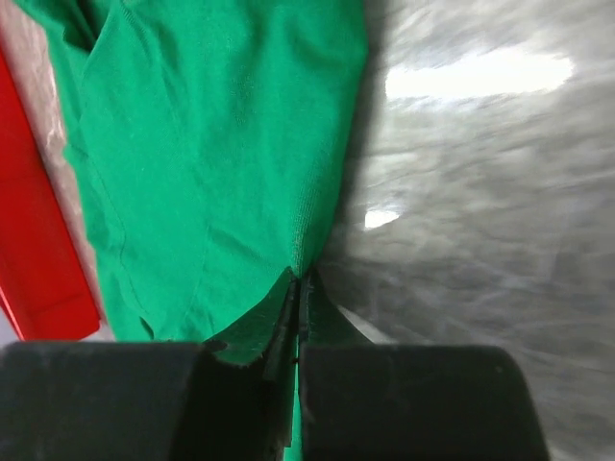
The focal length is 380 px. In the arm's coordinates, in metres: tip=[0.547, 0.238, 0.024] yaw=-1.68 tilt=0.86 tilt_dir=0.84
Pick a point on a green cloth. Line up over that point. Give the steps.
Green cloth: pixel (208, 108)
Where the gripper would land: (302, 275)
Error right in the picture: about -0.043 m
Error up in the picture: about 0.061 m
Picture right, in the arm's axes = (cos(yaw), sin(yaw)) = (cos(-1.68), sin(-1.68)) = (-0.109, -0.994)
Picture up, in the arm's axes = (-sin(yaw), cos(yaw)) = (0.994, -0.109)
Move = error right * picture right + error up * picture up = -0.043 * (-0.109, -0.994) + 0.061 * (0.994, -0.109) = (0.065, 0.036) m
Target = tip + move = (0.547, 0.238) + (0.065, 0.036) = (0.612, 0.274) m
Length of the move = sqrt(0.065^2 + 0.036^2) = 0.074 m
Lined up before the move (within 0.02 m)? 0.074 >= 0.02, so no
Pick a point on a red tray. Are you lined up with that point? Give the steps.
Red tray: pixel (45, 295)
Where the gripper would land: (302, 275)
Error right in the picture: about -0.364 m
Error up in the picture: about -0.156 m
Picture right, in the arm's axes = (cos(yaw), sin(yaw)) = (cos(-1.68), sin(-1.68)) = (-0.109, -0.994)
Picture up, in the arm's axes = (-sin(yaw), cos(yaw)) = (0.994, -0.109)
Move = error right * picture right + error up * picture up = -0.364 * (-0.109, -0.994) + (-0.156) * (0.994, -0.109) = (-0.115, 0.379) m
Target = tip + move = (0.547, 0.238) + (-0.115, 0.379) = (0.432, 0.617) m
Length of the move = sqrt((-0.115)^2 + 0.379^2) = 0.396 m
Lined up (within 0.02 m)? 0.396 >= 0.02, so no
